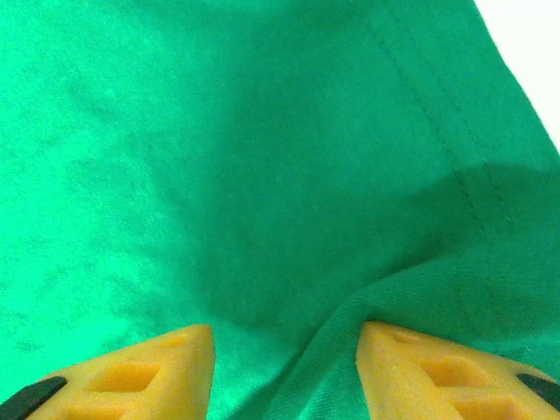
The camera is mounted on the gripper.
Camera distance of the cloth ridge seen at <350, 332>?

about 9.1 centimeters

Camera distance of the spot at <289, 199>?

about 10.0 centimeters

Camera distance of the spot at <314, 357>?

about 9.4 centimeters

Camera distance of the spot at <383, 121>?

about 9.1 centimeters

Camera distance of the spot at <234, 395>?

about 10.4 centimeters

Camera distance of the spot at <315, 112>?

about 9.6 centimeters

